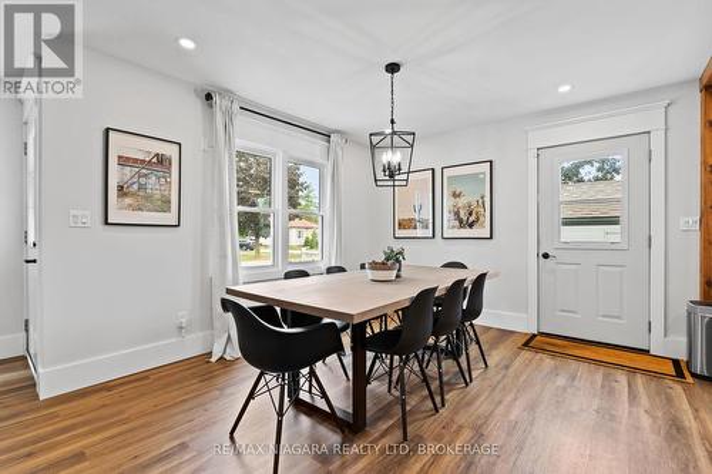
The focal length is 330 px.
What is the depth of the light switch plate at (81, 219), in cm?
254.9
